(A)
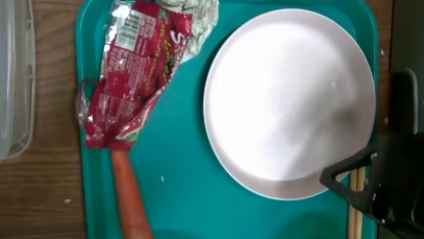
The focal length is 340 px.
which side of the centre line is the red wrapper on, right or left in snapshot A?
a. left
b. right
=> a.
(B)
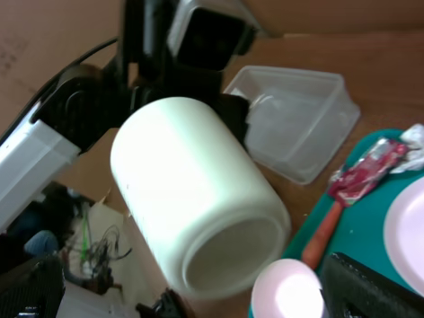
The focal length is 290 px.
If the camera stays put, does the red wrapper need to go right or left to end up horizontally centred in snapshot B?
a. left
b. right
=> a.
